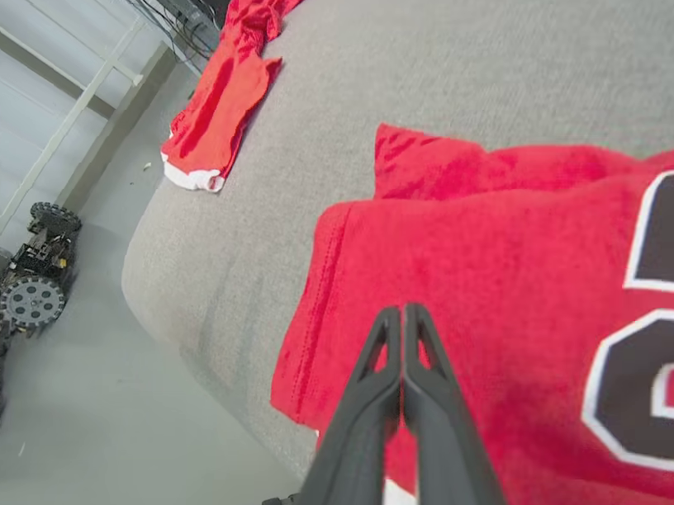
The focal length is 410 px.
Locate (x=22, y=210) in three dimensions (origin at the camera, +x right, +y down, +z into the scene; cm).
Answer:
(-171.4, -23.5, 245.7)

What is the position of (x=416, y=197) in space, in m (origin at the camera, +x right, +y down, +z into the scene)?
(0.034, -0.023, 0.174)

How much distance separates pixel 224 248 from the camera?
1.066 feet

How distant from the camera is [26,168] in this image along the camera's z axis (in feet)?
7.795

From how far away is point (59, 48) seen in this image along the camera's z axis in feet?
7.246

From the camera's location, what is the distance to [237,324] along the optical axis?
0.281 m

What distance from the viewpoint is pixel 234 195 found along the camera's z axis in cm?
35.0

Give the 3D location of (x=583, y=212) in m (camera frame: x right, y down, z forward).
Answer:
(0.071, -0.012, 0.110)

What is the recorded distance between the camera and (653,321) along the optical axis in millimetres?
94

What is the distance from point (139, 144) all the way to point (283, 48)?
86.69 inches

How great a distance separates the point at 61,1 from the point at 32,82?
0.424 metres

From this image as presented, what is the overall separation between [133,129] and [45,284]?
3.353 ft

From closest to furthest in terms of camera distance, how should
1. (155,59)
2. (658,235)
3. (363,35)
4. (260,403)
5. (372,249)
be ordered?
(658,235), (372,249), (260,403), (363,35), (155,59)

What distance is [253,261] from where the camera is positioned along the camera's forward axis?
0.293 metres

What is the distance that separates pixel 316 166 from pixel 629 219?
211 millimetres

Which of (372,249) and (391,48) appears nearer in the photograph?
(372,249)

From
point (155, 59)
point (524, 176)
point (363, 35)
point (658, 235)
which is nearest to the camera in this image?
point (658, 235)

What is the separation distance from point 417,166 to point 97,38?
267.2 centimetres

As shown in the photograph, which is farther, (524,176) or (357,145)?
(357,145)

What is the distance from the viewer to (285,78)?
0.394 metres

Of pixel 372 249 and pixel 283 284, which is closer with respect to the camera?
pixel 372 249

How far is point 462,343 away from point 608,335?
44 mm

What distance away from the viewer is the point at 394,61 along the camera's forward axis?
281mm
